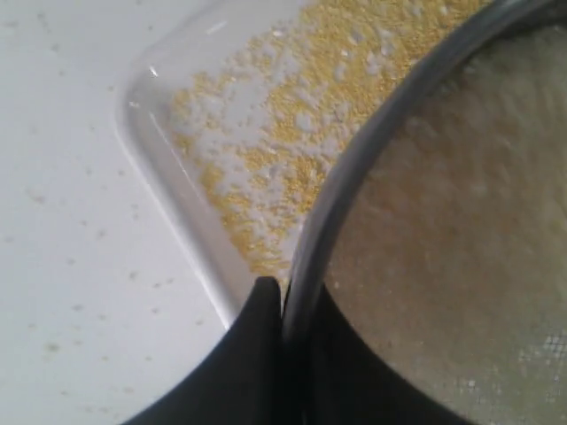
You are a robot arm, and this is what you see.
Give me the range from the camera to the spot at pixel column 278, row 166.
~0.201 m
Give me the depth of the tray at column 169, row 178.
~0.199 m
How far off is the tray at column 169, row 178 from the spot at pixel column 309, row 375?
~0.140 m
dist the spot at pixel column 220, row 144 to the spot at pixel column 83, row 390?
~0.129 m
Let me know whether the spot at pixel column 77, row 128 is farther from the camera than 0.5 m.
no
